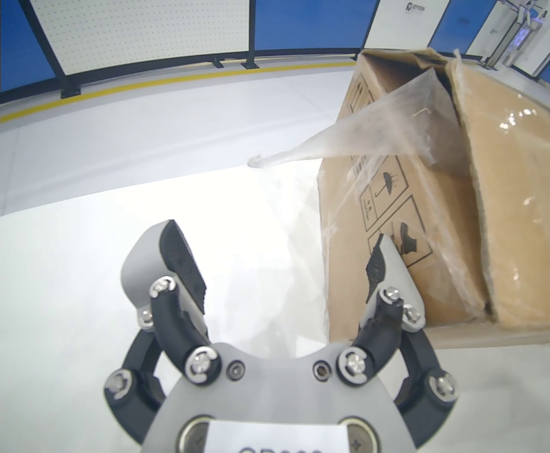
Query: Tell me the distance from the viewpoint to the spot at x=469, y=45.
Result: about 304 cm
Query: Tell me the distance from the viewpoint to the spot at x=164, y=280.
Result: about 8 cm
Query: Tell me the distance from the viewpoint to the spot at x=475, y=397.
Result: about 18 cm
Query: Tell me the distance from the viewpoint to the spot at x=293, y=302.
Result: about 21 cm
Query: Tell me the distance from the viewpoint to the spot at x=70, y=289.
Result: about 19 cm
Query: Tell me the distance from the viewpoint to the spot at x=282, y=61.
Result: about 205 cm
